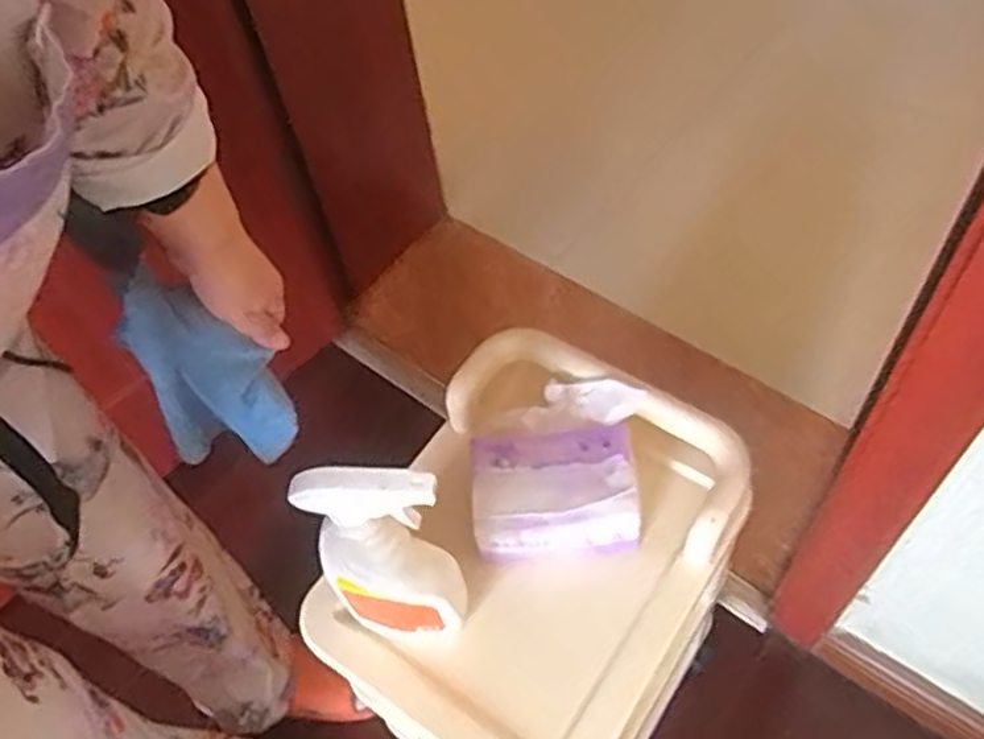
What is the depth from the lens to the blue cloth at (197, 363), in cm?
66.8
